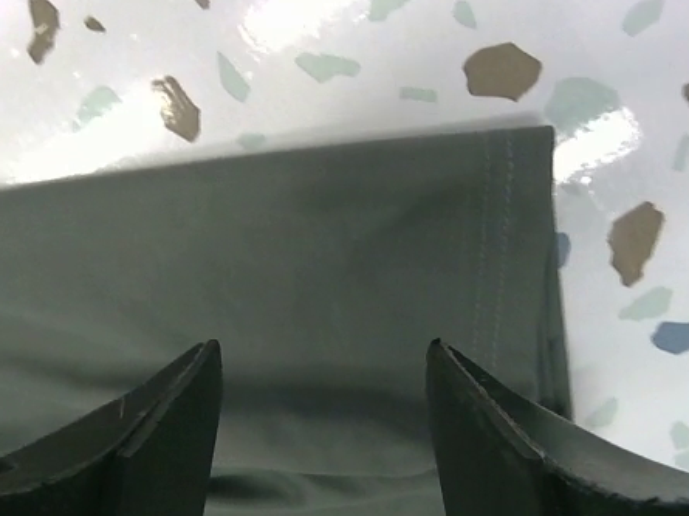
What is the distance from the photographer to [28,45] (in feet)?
0.617

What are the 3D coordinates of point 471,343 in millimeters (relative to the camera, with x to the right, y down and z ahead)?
(43, 29, 205)

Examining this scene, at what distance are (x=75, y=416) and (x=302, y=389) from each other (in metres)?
0.091

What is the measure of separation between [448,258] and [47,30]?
0.469 ft

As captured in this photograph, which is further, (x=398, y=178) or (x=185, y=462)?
(x=398, y=178)

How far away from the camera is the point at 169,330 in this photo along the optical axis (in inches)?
8.43

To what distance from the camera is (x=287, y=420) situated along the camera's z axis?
0.722 feet

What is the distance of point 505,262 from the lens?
19.5 cm

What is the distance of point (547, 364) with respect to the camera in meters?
0.204

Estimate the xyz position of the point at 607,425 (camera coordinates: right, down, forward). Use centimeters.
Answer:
(9.1, 5.8, 21.0)

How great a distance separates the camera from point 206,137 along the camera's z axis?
0.629 feet

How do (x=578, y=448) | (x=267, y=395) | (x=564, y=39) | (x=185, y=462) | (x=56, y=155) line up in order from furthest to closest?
(x=267, y=395)
(x=56, y=155)
(x=564, y=39)
(x=185, y=462)
(x=578, y=448)

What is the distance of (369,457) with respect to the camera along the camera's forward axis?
0.217m

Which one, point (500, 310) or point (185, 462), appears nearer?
point (185, 462)

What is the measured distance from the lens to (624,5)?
0.556 feet

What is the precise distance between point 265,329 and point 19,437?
116 millimetres

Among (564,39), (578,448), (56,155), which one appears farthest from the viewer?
(56,155)

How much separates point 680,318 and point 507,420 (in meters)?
0.131

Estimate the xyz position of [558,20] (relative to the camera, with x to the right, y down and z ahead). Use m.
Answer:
(0.059, -0.066, 0.172)

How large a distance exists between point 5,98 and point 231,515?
170mm

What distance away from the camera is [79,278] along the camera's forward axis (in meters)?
0.211

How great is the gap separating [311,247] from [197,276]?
0.136 ft

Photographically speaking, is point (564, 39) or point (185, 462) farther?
point (564, 39)
